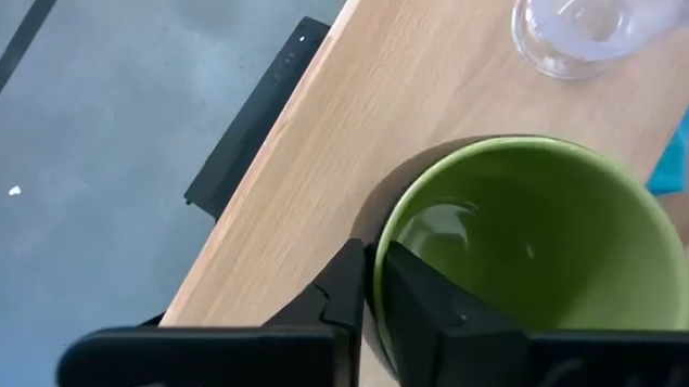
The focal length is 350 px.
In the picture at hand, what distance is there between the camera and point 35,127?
120.4cm

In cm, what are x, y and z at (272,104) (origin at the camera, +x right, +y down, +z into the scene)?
(-14.9, -18.6, 73.6)

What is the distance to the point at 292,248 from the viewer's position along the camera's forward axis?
0.198m

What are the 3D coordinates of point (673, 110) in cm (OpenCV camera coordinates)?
(18.4, -4.7, 19.4)

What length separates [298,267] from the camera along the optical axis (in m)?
0.197

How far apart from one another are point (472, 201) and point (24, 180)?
1565mm

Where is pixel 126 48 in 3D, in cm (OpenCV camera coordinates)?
(-74.7, -49.8, 120.1)

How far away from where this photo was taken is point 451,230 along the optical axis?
0.158 meters

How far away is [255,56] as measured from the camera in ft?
3.884

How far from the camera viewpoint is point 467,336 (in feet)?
0.166

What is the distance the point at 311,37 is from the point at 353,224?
2.111ft

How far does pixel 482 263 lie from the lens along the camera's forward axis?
0.154m

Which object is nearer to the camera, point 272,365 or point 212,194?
point 272,365

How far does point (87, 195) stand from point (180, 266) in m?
0.410

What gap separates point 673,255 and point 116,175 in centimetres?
140.5

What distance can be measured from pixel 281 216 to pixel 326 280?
126 mm

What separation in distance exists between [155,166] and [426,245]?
124.2 cm

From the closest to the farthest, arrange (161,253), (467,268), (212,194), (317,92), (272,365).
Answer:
(272,365) → (467,268) → (317,92) → (212,194) → (161,253)

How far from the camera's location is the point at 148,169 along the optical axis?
1.193m

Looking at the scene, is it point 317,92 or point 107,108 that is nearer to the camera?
point 317,92

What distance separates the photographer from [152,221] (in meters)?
1.184

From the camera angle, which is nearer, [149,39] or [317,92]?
[317,92]

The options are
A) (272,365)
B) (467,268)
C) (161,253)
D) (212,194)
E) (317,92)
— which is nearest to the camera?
(272,365)
